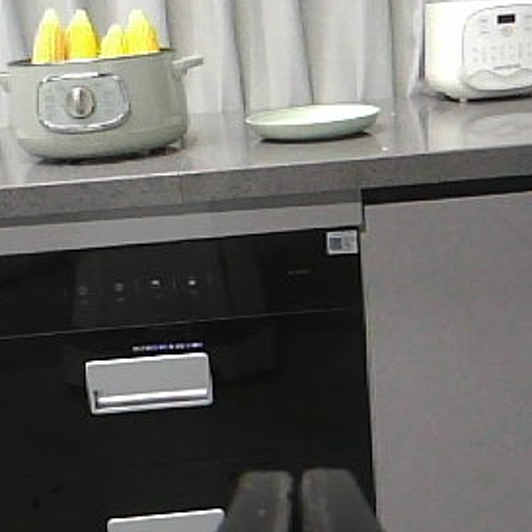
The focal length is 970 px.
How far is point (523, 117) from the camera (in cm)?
143.9
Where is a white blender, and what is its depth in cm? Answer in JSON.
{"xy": [486, 10], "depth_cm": 157.8}
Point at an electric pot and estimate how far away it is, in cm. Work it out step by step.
Pixel: (117, 106)
Opposite edges: (13, 112), (184, 98)
Apparent size = √((184 − 13)² + (112 − 98)²) = 172 px
Physical size ≈ 23.3 cm
Distance = focal length × physical size ÷ apparent size = 970 × 23.3 ÷ 172 = 131.4 cm
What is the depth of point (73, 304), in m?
1.271
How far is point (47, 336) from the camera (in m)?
1.283
